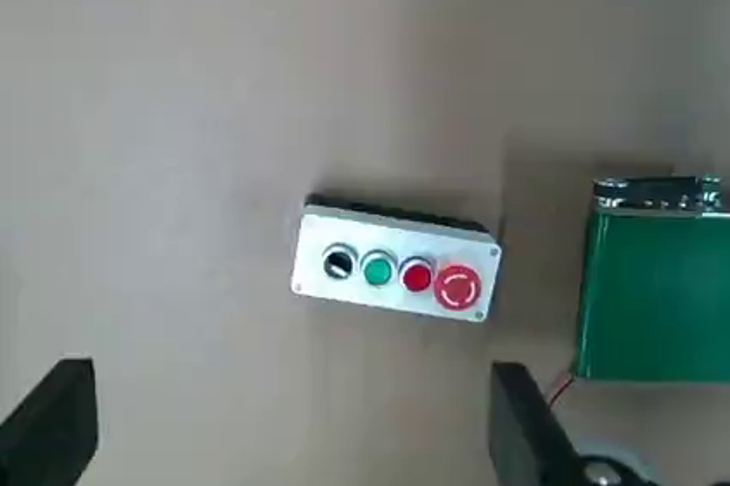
Say how far the tool tip is from the box located at (398,262).
A) 146.0 cm B) 77.6 cm C) 41.2 cm D) 274.8 cm

C)

